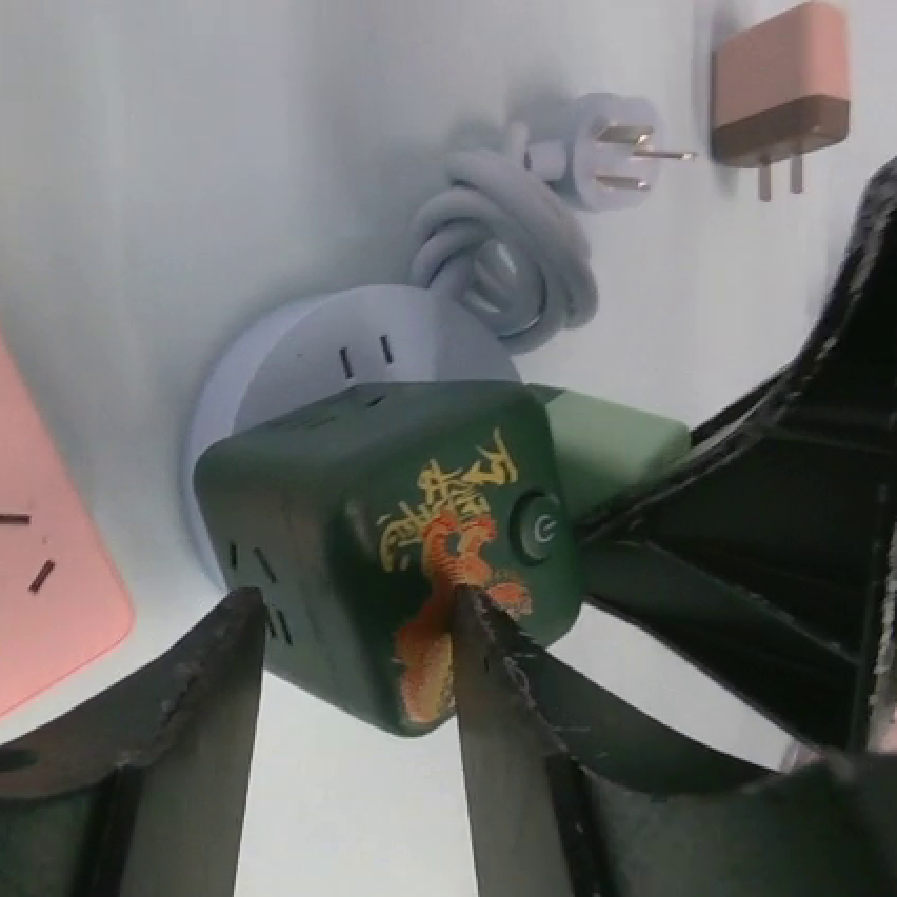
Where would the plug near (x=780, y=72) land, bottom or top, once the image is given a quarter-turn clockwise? bottom
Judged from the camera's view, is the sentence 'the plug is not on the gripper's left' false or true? true
